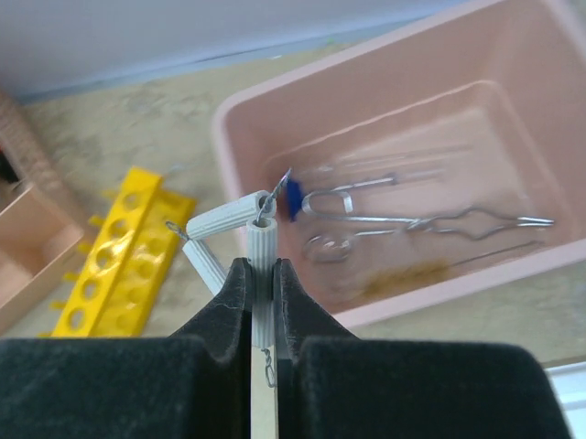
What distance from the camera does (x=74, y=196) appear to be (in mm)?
515

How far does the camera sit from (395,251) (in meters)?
0.420

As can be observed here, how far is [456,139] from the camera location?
44.3 cm

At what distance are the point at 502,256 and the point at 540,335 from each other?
7.9 cm

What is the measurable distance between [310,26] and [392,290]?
347 millimetres

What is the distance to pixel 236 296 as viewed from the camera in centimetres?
10.2

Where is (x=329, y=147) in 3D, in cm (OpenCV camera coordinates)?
(3.7, -7.6, 42.6)

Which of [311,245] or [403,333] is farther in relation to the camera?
[311,245]

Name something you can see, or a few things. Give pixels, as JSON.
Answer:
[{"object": "wire triangle", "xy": [232, 219]}]

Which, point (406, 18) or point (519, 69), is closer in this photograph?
point (519, 69)

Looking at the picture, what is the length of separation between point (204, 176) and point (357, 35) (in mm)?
264

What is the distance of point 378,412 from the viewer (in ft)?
0.101

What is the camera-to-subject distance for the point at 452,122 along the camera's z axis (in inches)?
17.64

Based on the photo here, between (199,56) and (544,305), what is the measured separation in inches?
19.98

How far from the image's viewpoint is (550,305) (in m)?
0.386

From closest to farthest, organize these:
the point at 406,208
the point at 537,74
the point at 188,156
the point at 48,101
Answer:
the point at 537,74 < the point at 406,208 < the point at 188,156 < the point at 48,101

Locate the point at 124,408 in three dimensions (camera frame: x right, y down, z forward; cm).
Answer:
(-1.3, 1.5, 3.0)

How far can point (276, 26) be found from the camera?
51.2 centimetres
